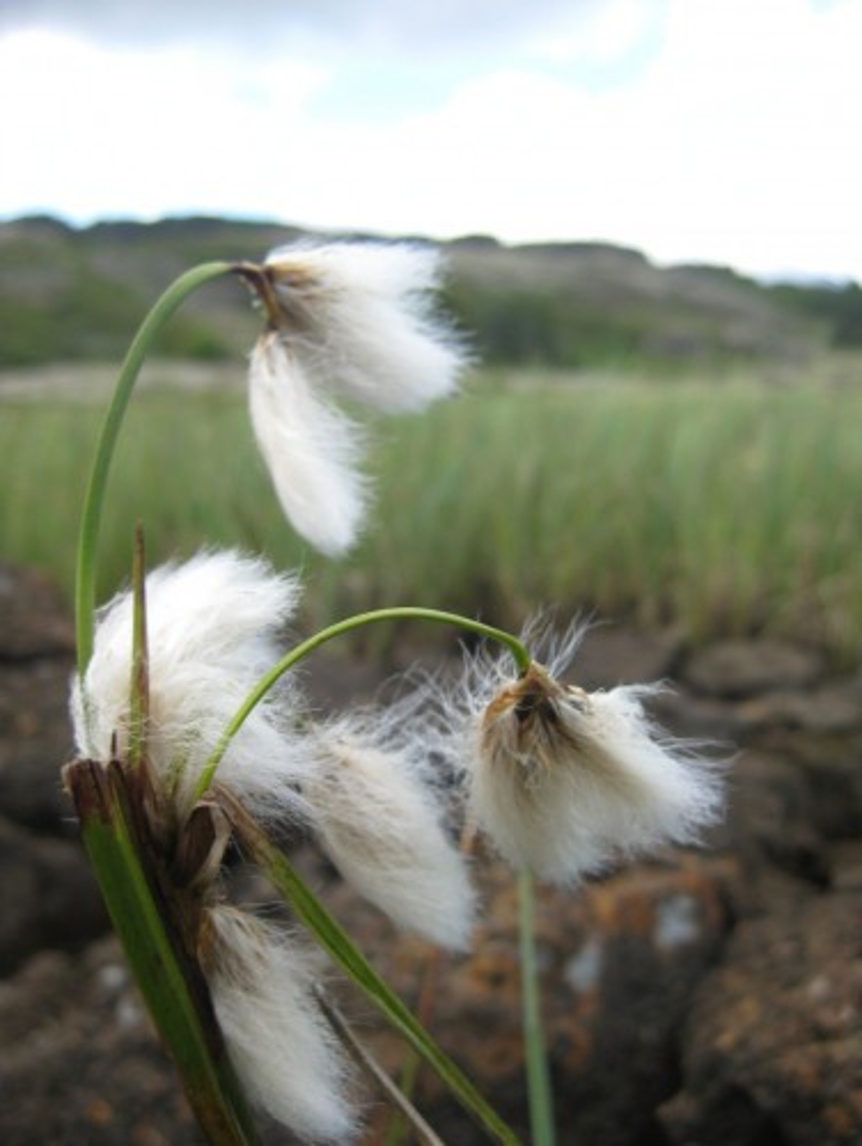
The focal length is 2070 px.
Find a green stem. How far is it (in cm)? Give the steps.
Position in the image: (108, 448)
Endpoints: (81, 672), (186, 273)
Apparent size = sqrt((186 - 81)**2 + (672 - 273)**2) = 413 px
Physical size ~ 4.4 cm
Distance = focal length * physical size / apparent size = 2070 * 4.4 / 413 = 22.1 cm
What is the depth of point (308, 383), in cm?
25.4
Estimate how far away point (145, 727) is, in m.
0.216
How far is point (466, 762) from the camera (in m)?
0.228
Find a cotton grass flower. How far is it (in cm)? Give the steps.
Position in the image: (342, 358)
Endpoints: (299, 530), (377, 244)
Apparent size = sqrt((377 - 299)**2 + (530 - 244)**2) = 296 px
Physical size ~ 3.6 cm
Distance = focal length * physical size / apparent size = 2070 * 3.6 / 296 = 25.2 cm
